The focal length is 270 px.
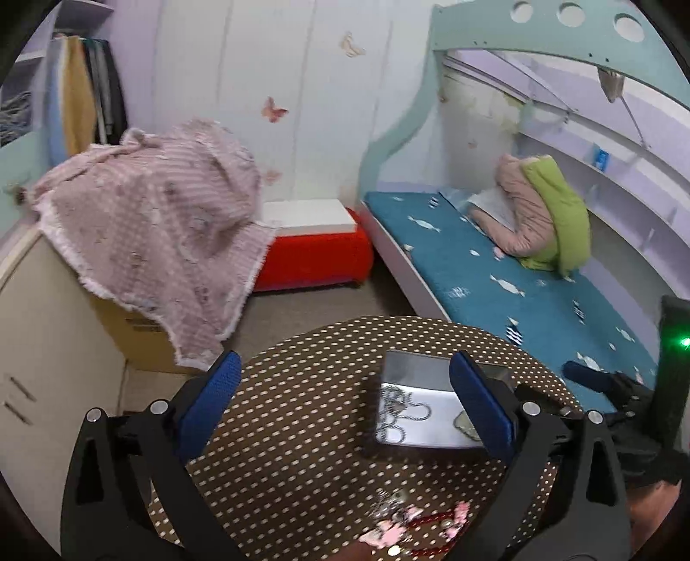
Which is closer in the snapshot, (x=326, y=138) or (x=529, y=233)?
(x=529, y=233)

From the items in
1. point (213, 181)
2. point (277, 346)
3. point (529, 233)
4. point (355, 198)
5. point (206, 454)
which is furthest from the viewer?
point (355, 198)

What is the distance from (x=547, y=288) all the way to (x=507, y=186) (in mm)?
563

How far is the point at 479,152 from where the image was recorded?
1.475 metres

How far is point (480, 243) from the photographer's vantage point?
1203mm

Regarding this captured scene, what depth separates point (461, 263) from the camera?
1.028 metres

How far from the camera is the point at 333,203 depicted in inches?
55.40

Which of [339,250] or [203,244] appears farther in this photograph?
[339,250]

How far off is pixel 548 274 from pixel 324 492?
1411mm

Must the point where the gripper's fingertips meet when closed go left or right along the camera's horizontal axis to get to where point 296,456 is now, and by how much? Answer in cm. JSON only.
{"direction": "left", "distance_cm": 4.7}

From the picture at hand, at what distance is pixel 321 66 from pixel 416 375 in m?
1.324

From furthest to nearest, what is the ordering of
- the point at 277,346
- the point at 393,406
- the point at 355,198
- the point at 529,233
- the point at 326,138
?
the point at 355,198 > the point at 326,138 > the point at 529,233 > the point at 277,346 > the point at 393,406

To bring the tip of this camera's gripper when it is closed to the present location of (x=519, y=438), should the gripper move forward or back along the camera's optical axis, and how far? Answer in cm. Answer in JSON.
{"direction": "back", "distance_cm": 7.6}

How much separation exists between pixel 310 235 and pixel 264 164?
45.7 centimetres

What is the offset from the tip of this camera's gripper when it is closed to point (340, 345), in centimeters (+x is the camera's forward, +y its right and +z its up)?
(19.3, -0.6, -4.9)

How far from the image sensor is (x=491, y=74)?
1.070m

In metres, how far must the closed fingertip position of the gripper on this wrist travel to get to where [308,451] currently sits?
0.162

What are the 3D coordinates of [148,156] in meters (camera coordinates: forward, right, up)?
(0.521, -0.539, 0.333)

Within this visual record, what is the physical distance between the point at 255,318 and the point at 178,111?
1090mm

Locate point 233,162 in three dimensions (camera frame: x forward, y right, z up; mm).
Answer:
(886, -428, 446)

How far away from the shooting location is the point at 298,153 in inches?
48.59

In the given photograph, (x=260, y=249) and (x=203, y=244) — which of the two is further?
(x=260, y=249)

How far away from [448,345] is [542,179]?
120.0 cm

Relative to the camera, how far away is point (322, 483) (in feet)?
0.626

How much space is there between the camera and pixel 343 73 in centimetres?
100.7

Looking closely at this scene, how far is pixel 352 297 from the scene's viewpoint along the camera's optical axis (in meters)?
1.414

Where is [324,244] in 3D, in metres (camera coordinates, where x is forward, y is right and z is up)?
(1.209, -0.095, 0.153)
